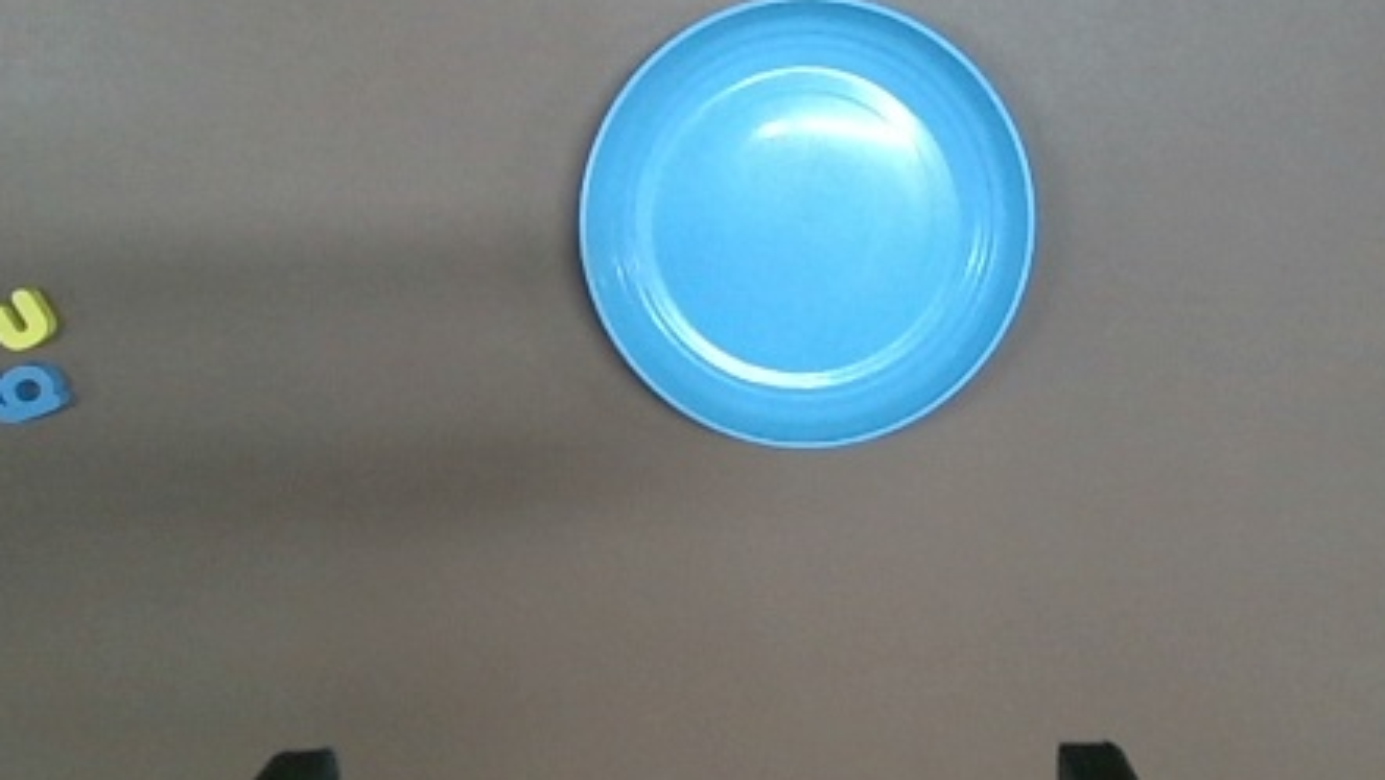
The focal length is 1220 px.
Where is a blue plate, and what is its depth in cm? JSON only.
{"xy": [810, 192], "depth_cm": 54.4}
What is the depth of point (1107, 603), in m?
0.588
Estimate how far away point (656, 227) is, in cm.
54.2
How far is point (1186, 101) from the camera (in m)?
0.549
